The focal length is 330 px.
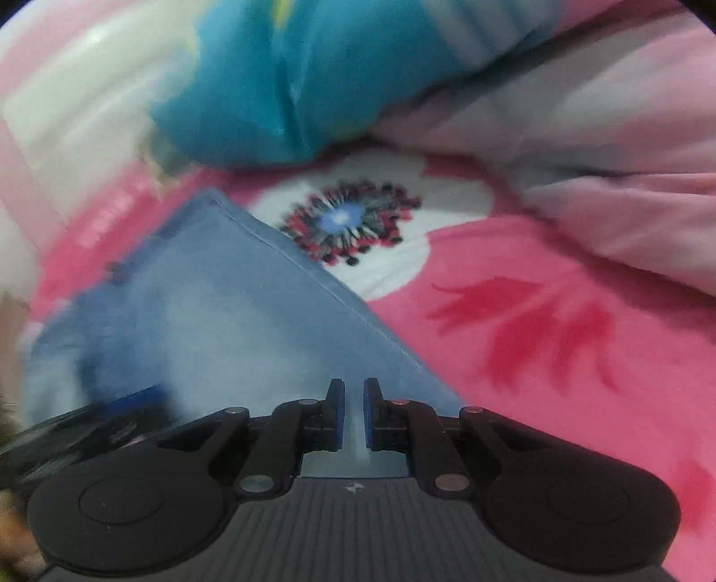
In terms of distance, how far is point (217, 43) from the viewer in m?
0.22

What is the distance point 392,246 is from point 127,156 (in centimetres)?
70.4

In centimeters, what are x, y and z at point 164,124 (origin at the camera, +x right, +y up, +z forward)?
(-21.0, 20.6, 29.1)

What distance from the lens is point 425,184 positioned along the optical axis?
0.30 metres

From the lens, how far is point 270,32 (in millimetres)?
220

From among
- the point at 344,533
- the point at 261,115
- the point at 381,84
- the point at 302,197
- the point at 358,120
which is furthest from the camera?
the point at 302,197

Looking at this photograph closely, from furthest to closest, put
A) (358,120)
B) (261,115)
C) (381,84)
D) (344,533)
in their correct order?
(261,115), (358,120), (381,84), (344,533)

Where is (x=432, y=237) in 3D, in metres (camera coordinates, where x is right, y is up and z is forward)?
(0.065, 0.058, 0.264)

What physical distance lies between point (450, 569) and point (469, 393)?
16.0 cm

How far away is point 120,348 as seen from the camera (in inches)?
9.94

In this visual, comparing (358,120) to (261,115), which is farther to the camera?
(261,115)

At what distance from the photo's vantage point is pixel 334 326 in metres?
0.23

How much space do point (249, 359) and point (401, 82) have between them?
21.5 centimetres

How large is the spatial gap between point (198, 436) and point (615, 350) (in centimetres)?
23.0

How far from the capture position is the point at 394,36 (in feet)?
0.50

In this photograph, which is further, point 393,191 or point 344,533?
point 393,191

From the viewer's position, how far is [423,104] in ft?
0.73

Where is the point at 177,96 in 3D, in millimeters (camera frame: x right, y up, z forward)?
(-182, 222, 263)

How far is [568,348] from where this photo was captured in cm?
18.3

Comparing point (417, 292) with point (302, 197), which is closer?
point (417, 292)

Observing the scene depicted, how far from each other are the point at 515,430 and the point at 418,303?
0.16 metres

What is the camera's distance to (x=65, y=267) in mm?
408

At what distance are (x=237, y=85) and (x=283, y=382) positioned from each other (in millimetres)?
271
